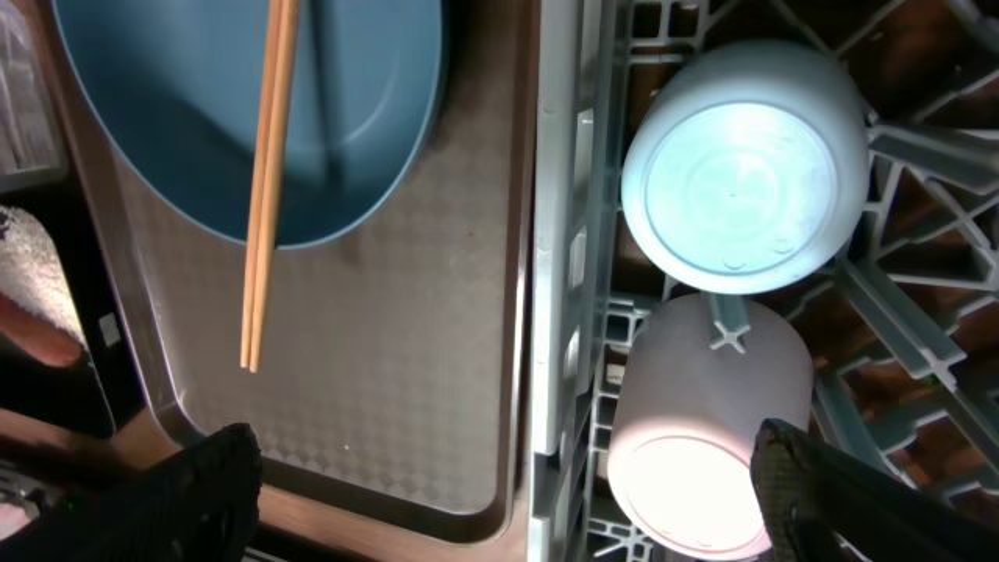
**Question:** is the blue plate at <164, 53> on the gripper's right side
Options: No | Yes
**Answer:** No

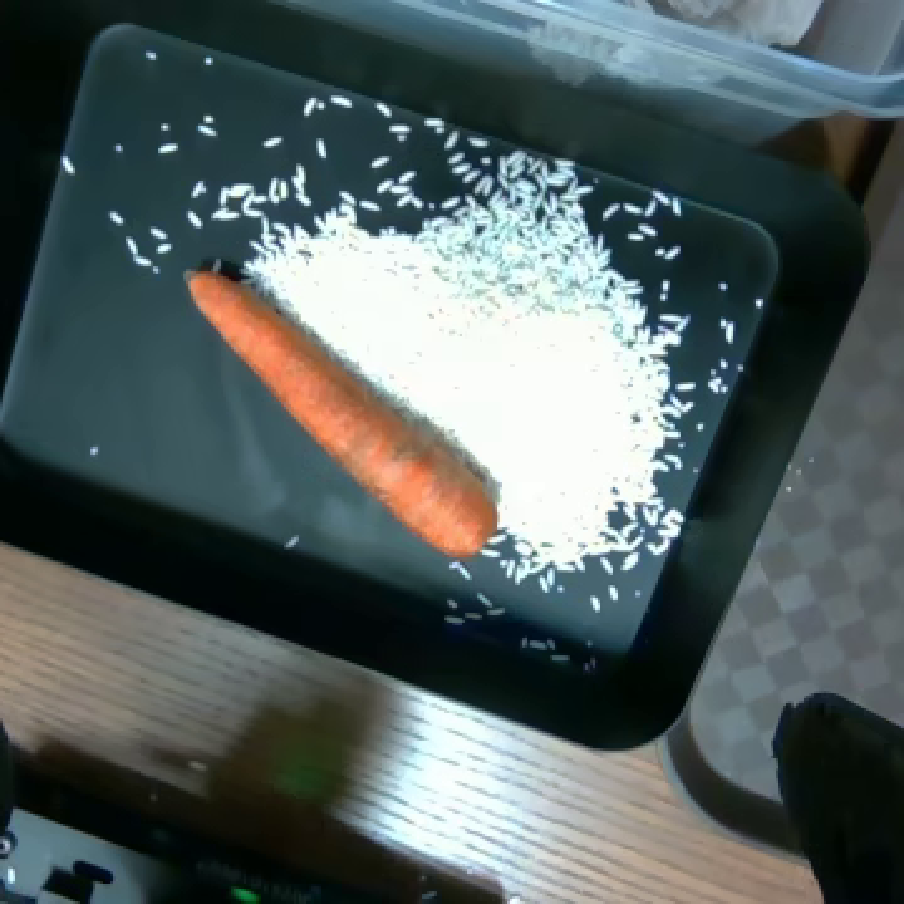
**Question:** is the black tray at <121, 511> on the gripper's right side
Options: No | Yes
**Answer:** No

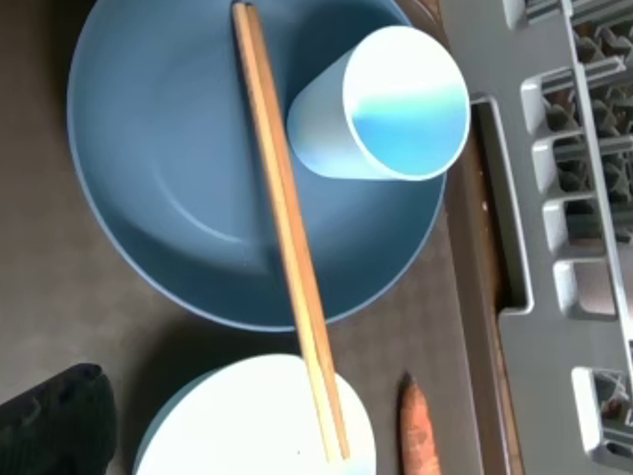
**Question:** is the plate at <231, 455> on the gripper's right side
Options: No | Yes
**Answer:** No

